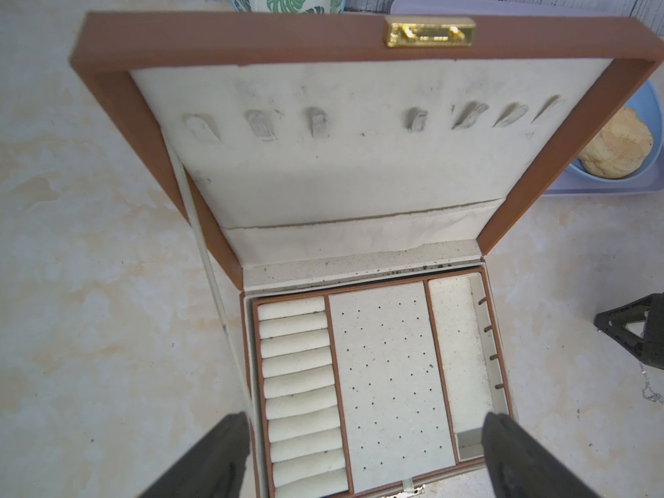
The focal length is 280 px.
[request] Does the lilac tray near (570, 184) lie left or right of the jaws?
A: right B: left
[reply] A
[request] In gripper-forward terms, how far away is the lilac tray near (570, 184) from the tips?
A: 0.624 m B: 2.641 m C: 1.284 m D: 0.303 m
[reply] D
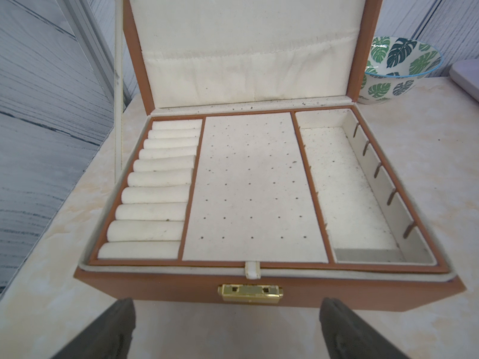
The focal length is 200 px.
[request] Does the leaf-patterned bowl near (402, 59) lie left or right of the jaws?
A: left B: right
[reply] B
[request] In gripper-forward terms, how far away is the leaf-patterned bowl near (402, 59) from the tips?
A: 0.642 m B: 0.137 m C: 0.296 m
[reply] C
